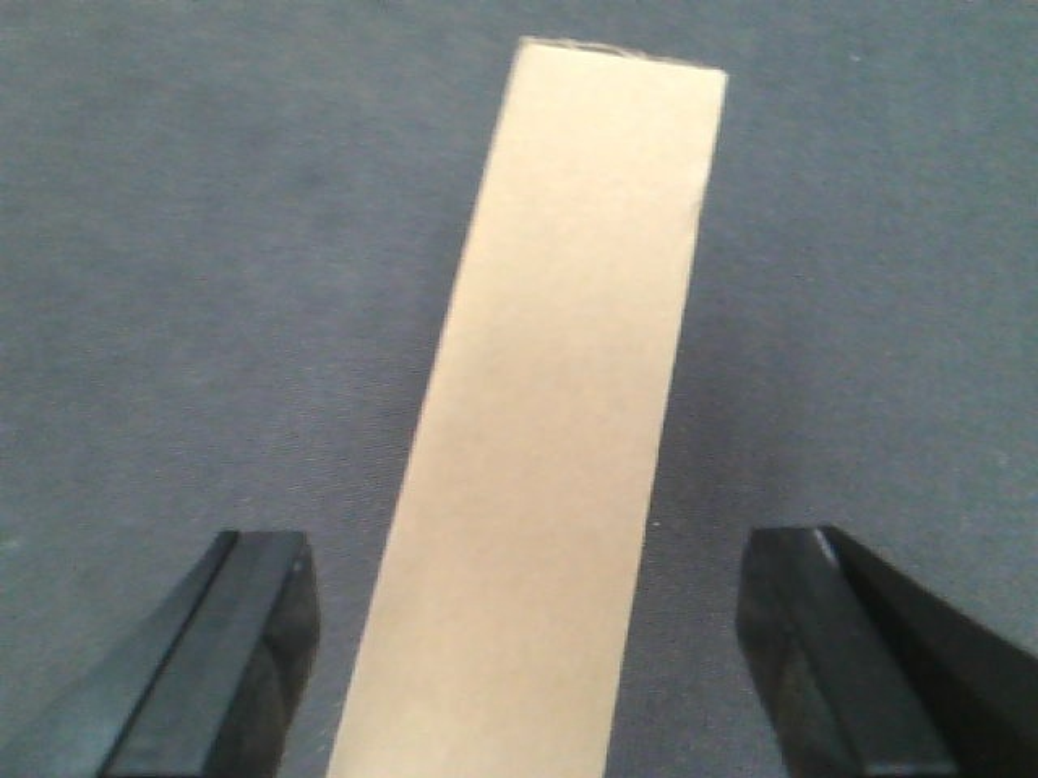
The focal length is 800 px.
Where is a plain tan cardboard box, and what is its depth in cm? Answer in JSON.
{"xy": [488, 663], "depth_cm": 16.4}
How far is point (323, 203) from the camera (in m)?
0.364
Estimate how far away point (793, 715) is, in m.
0.090
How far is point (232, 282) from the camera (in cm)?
35.5
